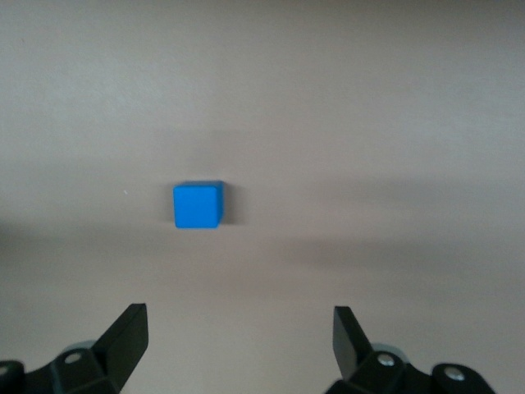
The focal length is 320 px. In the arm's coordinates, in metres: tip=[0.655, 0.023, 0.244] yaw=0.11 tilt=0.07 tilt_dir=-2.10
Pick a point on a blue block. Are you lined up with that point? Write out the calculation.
Blue block: pixel (198, 200)
Spot straight below the gripper: (261, 211)
Error right in the picture ≈ -0.070 m
Error up in the picture ≈ 0.025 m
Picture right, in the arm's axes = (cos(yaw), sin(yaw)) = (cos(0.11), sin(0.11)) = (0.994, 0.110)
Picture up, in the arm's axes = (-sin(yaw), cos(yaw)) = (-0.110, 0.994)
Move = error right × picture right + error up × picture up = -0.070 × (0.994, 0.110) + 0.025 × (-0.110, 0.994) = (-0.072, 0.017) m
Goal = tip + move = (0.655, 0.023) + (-0.072, 0.017) = (0.583, 0.040) m
Distance to move = √((-0.072)² + 0.017²) = 0.074 m
Lined up (within 0.02 m)? 0.074 ≥ 0.02, so no
